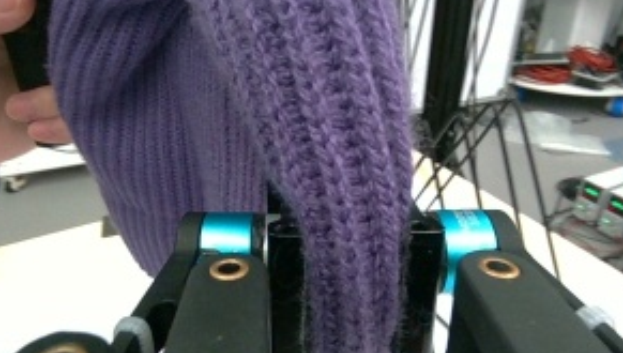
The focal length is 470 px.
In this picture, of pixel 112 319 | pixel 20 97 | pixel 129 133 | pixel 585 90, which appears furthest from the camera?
pixel 585 90

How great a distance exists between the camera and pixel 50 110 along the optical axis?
0.211 metres

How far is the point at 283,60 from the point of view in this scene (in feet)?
0.262

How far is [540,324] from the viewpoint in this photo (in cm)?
6.2

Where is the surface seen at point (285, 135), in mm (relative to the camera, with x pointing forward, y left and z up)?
(82, 5, 7)

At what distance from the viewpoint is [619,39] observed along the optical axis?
2.850 meters

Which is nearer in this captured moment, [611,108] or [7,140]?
[7,140]

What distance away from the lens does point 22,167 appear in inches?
70.36

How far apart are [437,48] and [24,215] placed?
61.26 inches

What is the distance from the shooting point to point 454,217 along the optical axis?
0.091 metres

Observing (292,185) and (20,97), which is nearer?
(292,185)

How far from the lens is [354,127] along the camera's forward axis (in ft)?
0.264

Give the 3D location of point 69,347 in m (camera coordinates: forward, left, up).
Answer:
(0.056, 0.030, -0.021)

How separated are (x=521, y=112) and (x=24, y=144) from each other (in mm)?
2476

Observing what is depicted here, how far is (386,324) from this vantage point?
0.091 metres

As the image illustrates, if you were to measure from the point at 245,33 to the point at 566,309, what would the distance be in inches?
2.56

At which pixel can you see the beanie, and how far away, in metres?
(315, 82), 0.079 metres
